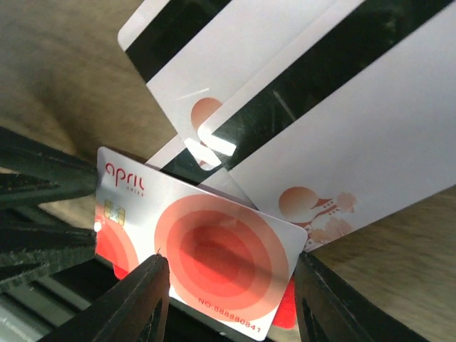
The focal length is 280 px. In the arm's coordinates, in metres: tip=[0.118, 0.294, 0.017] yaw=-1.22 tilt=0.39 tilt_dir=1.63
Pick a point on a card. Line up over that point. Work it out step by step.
Card: at (231, 254)
Spot straight below the gripper: (236, 262)
Error right in the picture ≈ -0.001 m
Error up in the picture ≈ 0.003 m
Picture right, in the arm's axes = (cos(yaw), sin(yaw)) = (cos(-1.22), sin(-1.22)) = (0.344, -0.939)
Picture up, in the arm's axes = (-sin(yaw), cos(yaw)) = (0.939, 0.344)
Move = error right × picture right + error up × picture up = -0.001 × (0.344, -0.939) + 0.003 × (0.939, 0.344) = (0.002, 0.002) m
New position = tip + move = (0.118, 0.294) + (0.002, 0.002) = (0.120, 0.296) m
Length of the move = √(0.002² + 0.002²) = 0.003 m
Lined up already (within 0.02 m)? 0.003 < 0.02, so yes
